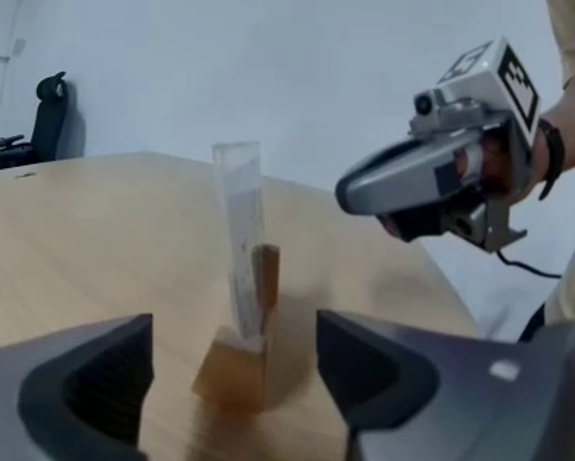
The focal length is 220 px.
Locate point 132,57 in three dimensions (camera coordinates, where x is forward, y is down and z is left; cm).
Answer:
(63.9, -77.5, 64.8)

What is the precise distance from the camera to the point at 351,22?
1.762 ft

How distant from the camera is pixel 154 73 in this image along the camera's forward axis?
66.4 cm

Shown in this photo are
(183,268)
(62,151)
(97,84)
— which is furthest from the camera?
(62,151)

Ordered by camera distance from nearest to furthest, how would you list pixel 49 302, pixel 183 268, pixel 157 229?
1. pixel 49 302
2. pixel 183 268
3. pixel 157 229

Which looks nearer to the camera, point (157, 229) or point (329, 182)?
point (157, 229)

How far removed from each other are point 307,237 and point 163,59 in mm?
904

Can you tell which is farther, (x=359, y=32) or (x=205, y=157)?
(x=205, y=157)

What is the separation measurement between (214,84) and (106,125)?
649mm

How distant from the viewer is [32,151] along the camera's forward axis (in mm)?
608

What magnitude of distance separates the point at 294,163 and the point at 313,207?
0.241m

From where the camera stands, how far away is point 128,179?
422mm

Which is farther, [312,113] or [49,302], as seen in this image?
[312,113]

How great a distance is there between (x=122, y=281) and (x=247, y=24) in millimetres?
864

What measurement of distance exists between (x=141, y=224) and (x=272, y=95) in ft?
2.017

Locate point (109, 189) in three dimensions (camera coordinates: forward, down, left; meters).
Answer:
(0.340, -0.077, 0.352)

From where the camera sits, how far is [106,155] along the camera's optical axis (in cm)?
56.6

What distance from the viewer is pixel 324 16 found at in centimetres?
53.9

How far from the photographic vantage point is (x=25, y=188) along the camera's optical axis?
0.233m

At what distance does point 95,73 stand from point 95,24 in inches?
11.95

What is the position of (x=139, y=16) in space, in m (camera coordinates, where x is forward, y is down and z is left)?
(0.559, -0.953, 0.592)

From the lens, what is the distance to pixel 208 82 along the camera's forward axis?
66.4 centimetres

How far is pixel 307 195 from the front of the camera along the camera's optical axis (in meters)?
0.656
